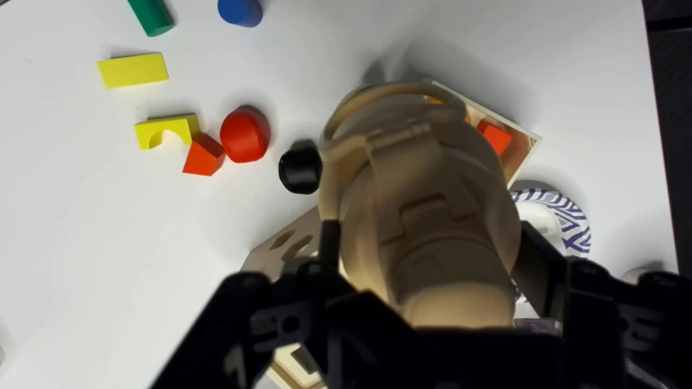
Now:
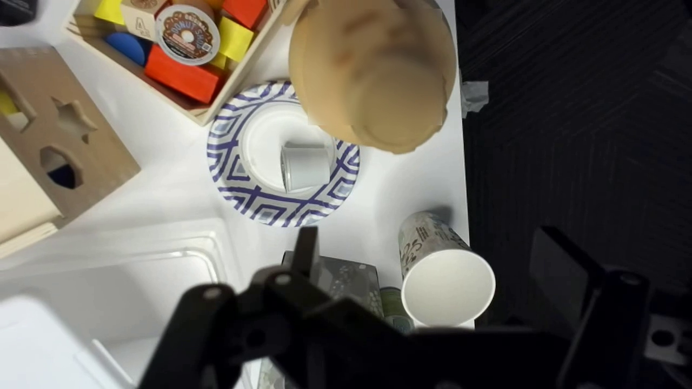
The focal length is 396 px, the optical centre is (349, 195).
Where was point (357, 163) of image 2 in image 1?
[589, 244]
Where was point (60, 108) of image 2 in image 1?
hidden
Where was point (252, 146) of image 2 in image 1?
hidden
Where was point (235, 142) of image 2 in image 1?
hidden
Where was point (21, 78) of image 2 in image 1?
hidden
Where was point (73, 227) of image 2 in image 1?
hidden
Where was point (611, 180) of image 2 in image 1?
out of view
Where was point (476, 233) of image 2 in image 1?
hidden
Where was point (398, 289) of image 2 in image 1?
hidden
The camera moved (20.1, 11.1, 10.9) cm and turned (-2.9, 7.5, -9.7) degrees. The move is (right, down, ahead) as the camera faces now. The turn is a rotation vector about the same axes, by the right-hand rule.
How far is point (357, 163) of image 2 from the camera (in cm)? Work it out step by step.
Same point in image 1: (589, 244)
Lens distortion: small
With the camera's turn undone = (589, 244) rotated by (2.9, -7.5, 9.7) degrees = (513, 254)
Shift in x = 513 - 357 = 156 px
Pixels from centre = 513 - 349 = 164 px
Depth = (focal length × move right - pixels from centre × move ahead) / shift = (396 × 20.1 - 164 × 10.9) / 156 = (7959.6 - 1787.6) / 156 = 6172 / 156 = 39.6 cm
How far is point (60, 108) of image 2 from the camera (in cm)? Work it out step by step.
Same point in image 1: hidden, so can't triangulate
Depth ≈ 36.0 cm
